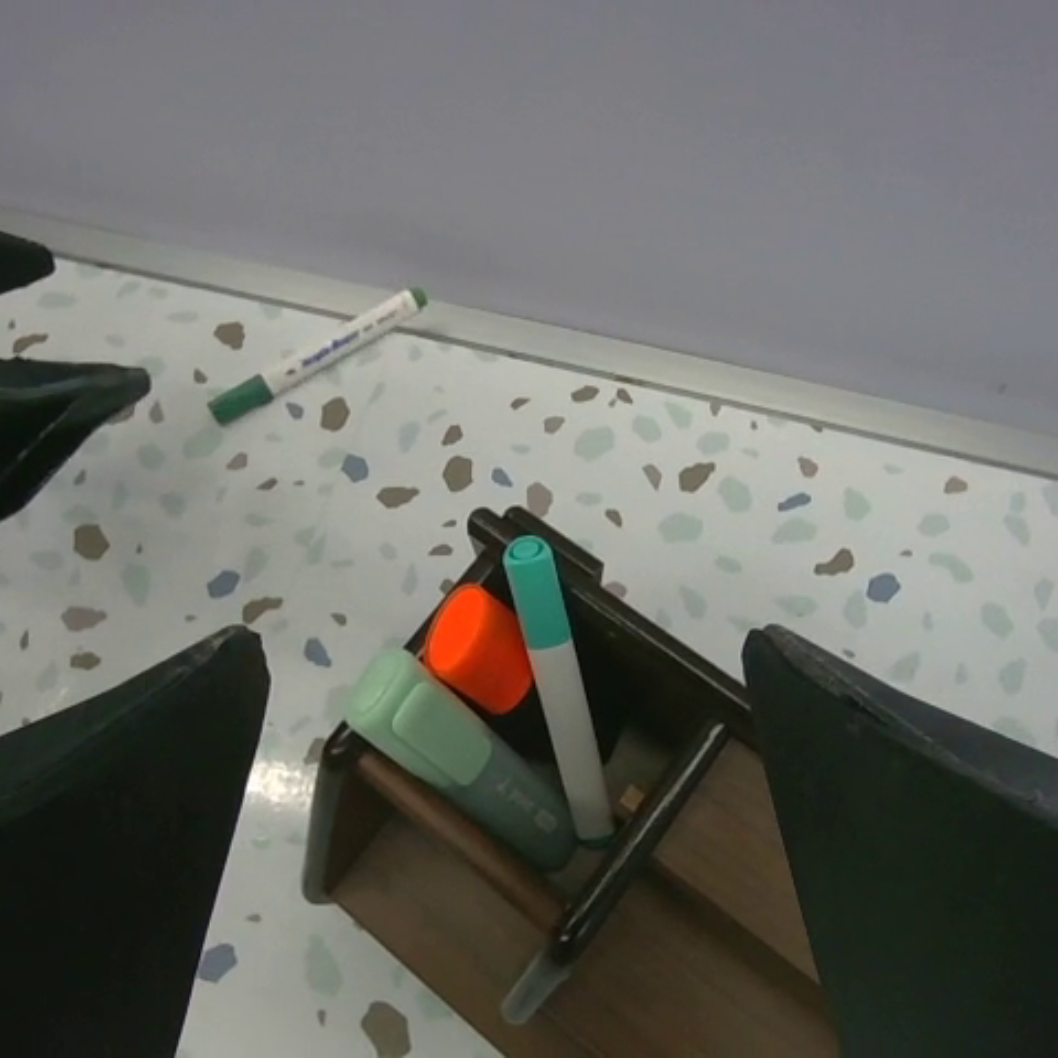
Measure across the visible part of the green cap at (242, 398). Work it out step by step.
Real span: about 3.0 cm
Opposite edges: (212, 414), (267, 387)
Span in pixels = sqrt((267 - 212)^2 + (414 - 387)^2) = 61 px
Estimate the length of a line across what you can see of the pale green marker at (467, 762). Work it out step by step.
Real span: about 2.0 cm
Opposite edges: (441, 791), (492, 735)
Span in pixels = sqrt((492 - 441)^2 + (791 - 735)^2) = 76 px
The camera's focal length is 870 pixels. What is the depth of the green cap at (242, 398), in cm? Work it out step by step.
Distance from the camera = focal length * real span / span in pixels = 870 * 3.0 / 61 = 42.8 cm
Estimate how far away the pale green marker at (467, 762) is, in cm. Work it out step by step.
Distance from the camera = focal length * real span / span in pixels = 870 * 2.0 / 76 = 22.9 cm
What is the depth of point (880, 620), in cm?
37.4
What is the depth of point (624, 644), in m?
0.229
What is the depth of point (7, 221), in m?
0.501
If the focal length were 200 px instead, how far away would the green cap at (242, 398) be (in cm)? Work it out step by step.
Distance from the camera = focal length * real span / span in pixels = 200 * 3.0 / 61 = 9.8 cm
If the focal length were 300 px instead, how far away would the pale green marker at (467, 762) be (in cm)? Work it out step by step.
Distance from the camera = focal length * real span / span in pixels = 300 * 2.0 / 76 = 7.9 cm
